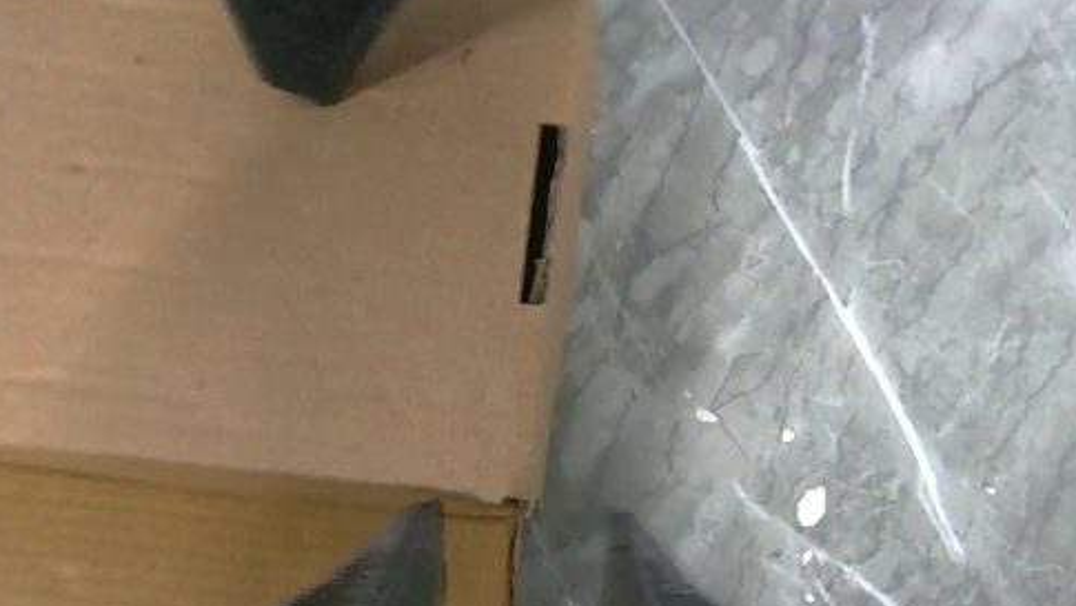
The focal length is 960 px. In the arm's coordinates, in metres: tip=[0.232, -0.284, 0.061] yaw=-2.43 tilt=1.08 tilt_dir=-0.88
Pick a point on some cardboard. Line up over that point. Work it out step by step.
Cardboard: pixel (116, 311)
Where the gripper would land: (521, 524)
Offset right in the image ≈ -0.063 m
Offset up in the image ≈ 0.031 m
Image right, in the arm's axes = (cos(yaw), sin(yaw)) = (cos(-2.43), sin(-2.43)) = (-0.757, -0.653)
Image up, in the arm's axes = (-sin(yaw), cos(yaw)) = (0.653, -0.757)
Move = offset right × image right + offset up × image up = -0.063 × (-0.757, -0.653) + 0.031 × (0.653, -0.757) = (0.068, 0.018) m
Target = tip + move = (0.232, -0.284) + (0.068, 0.018) = (0.300, -0.266) m
Length of the move = √(0.068² + 0.018²) = 0.070 m
Already lined up (within 0.02 m)? 0.070 ≥ 0.02, so no
